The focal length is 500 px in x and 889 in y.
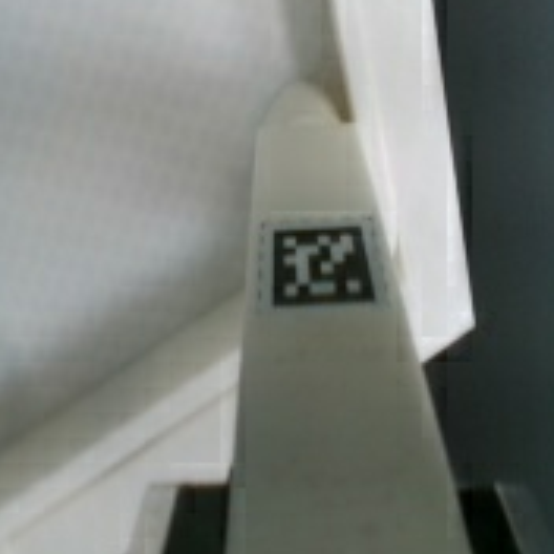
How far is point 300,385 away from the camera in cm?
7.9

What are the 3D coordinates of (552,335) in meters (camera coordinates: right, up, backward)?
(0.117, -0.014, -0.207)

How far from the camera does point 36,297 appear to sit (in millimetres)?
193

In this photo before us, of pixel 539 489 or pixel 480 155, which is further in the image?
pixel 539 489

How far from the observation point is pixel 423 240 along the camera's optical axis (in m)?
0.161

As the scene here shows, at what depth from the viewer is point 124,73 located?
0.174 metres

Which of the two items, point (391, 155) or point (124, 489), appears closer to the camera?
point (391, 155)

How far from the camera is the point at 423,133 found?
0.152 m

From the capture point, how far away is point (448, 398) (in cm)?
21.2

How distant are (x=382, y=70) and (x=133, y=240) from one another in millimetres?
99

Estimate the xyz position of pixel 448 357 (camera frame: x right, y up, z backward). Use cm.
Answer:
(7.2, -1.9, -20.8)

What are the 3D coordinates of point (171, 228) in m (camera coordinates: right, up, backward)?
(-0.039, 0.010, -0.189)

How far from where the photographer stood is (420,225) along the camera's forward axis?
0.523 feet

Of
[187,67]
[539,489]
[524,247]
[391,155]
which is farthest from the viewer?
[539,489]

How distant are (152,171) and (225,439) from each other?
0.060 meters

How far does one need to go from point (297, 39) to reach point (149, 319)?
0.084 m

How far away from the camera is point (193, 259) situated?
192mm

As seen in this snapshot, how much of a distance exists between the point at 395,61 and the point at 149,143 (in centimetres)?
8.8

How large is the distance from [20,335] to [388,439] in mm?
169

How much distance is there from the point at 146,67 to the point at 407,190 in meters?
0.092

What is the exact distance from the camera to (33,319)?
19.5 centimetres

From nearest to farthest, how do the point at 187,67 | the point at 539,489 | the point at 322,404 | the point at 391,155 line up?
the point at 322,404, the point at 391,155, the point at 187,67, the point at 539,489

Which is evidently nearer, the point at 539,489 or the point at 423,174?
the point at 423,174
